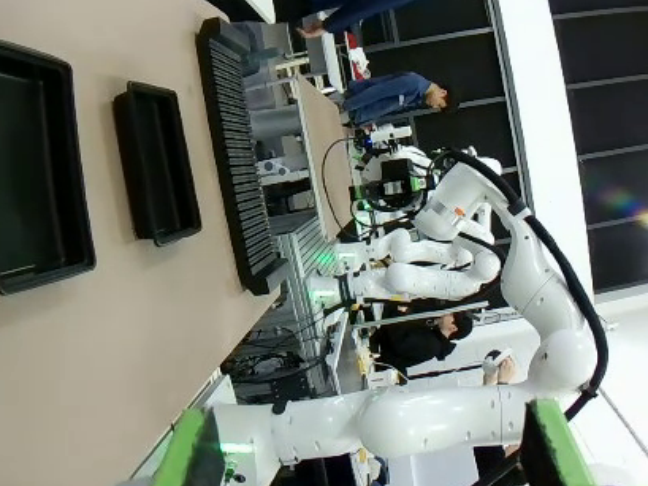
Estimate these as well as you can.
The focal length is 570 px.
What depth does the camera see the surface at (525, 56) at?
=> About 16.2 feet.
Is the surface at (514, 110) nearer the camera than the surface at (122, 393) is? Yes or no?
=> No.
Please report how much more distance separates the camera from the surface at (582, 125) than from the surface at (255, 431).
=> About 13.9 feet.
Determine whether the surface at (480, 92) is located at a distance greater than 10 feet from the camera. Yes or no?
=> Yes.
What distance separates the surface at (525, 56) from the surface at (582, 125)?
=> About 3.1 feet.
